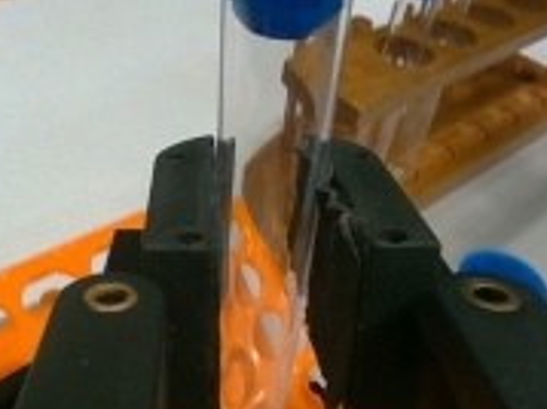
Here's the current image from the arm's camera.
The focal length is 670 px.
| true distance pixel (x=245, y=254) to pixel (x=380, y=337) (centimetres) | 1.8 |
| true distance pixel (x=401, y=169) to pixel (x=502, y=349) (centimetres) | 24.6 |
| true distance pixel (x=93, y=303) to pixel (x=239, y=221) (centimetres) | 2.0 |
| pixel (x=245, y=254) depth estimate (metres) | 0.082 |
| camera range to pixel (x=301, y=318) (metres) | 0.092 |
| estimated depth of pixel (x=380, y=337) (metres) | 0.078 |
